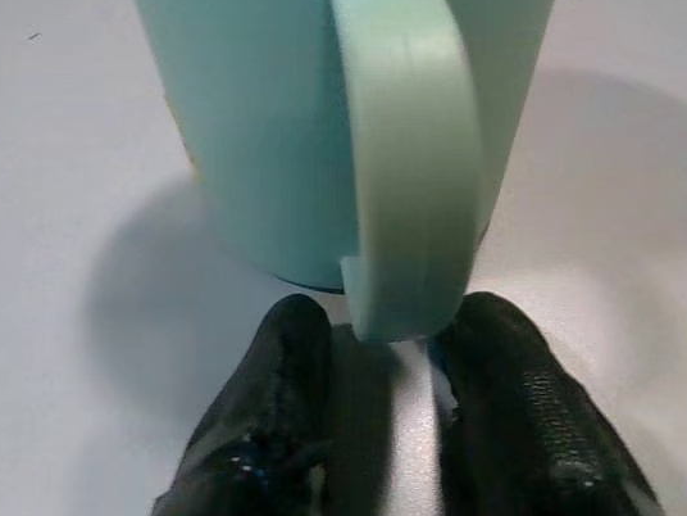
Is the surface at <160, 408> more in the foreground than the surface at <44, 153>? True or false? True
Where along the depth axis is the mug handle near <403, 155>, counting from the camera in mm? Around 54 mm
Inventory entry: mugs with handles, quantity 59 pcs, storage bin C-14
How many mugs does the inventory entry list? The inventory entry lists 59 pcs.
Identify whichever of the surface at <60, 383> and the surface at <300, 28> lies farther from the camera. The surface at <60, 383>
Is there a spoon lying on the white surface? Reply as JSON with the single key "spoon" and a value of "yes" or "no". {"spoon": "no"}
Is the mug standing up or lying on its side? Standing upright
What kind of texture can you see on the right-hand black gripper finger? Fine ridges or a small grid
